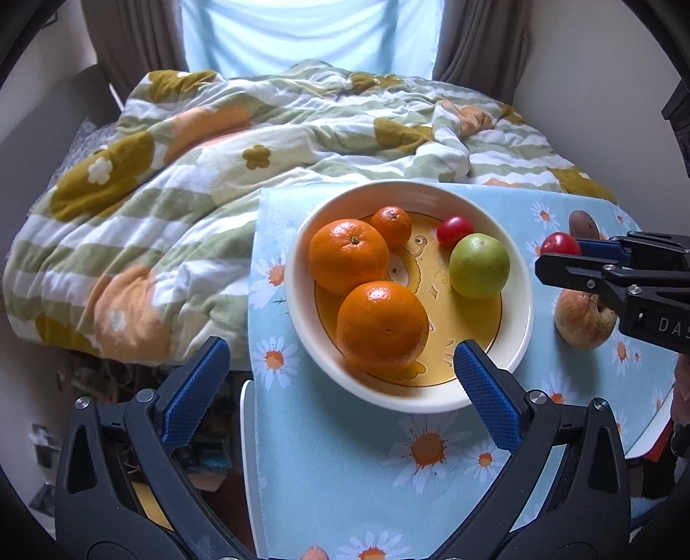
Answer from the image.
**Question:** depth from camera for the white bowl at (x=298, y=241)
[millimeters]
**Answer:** Around 198 millimeters

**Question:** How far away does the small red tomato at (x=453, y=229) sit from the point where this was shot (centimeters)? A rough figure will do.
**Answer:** Around 22 centimeters

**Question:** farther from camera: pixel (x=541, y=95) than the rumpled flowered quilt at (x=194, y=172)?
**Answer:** Yes

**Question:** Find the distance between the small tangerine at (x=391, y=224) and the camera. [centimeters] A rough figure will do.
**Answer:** Around 21 centimeters

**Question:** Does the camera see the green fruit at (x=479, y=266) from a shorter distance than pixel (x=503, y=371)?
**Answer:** No

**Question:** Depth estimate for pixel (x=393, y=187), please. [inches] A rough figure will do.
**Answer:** Around 10 inches

